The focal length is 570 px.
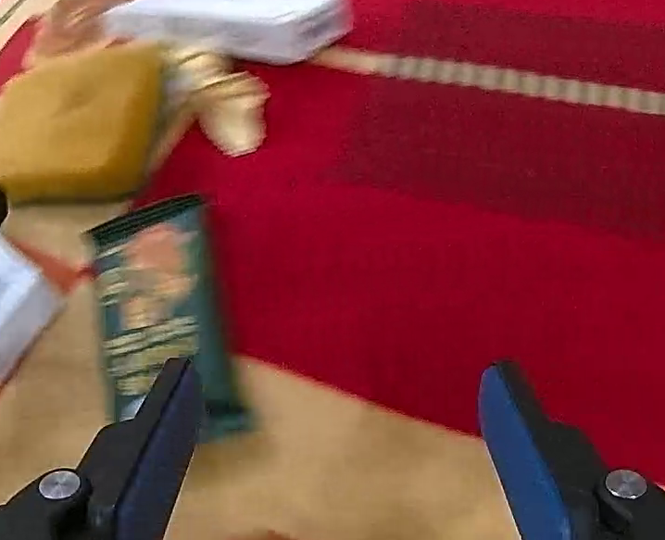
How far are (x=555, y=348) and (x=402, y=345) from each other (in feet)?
0.15

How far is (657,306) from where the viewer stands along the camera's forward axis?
0.501 ft

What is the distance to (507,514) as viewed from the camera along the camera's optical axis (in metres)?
0.14

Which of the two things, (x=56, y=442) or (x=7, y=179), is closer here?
(x=56, y=442)

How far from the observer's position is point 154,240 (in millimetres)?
198

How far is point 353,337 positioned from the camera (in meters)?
0.17

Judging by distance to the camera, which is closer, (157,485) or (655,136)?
(157,485)

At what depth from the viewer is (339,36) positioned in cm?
24.5

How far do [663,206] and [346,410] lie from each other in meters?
0.12

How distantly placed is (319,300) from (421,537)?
8.1cm

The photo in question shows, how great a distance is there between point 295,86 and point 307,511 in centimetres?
17.1

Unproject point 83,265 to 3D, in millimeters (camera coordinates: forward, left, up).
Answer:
(212, 98, 1)

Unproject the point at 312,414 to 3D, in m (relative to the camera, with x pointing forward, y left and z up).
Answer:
(0.165, 0.006, -0.043)

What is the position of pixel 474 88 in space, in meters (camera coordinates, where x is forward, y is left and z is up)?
(0.212, -0.056, 0.071)

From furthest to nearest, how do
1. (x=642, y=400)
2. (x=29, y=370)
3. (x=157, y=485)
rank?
(x=29, y=370), (x=642, y=400), (x=157, y=485)

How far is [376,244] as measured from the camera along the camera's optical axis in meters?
0.19

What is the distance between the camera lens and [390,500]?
0.483ft

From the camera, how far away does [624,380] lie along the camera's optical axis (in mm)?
146

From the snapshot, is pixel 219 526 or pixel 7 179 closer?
pixel 219 526

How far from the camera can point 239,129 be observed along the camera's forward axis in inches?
8.81

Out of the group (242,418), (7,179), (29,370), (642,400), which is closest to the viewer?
(642,400)

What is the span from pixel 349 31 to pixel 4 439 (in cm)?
22.8
